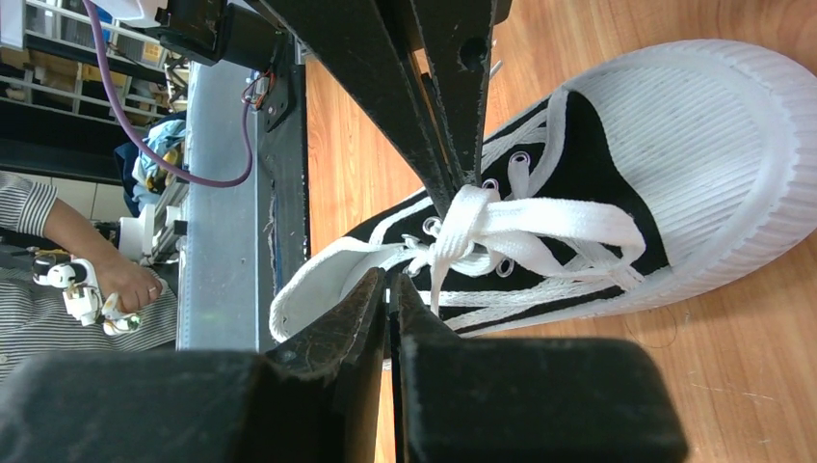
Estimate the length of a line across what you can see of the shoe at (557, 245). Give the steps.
Real span ~ 8.2 cm
Edge pixels: (515, 119), (581, 317)
Span in pixels = sqrt((581 - 515)**2 + (317 - 119)**2) = 209 px
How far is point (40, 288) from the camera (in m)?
0.798
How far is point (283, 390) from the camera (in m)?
0.044
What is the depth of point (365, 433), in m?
0.095
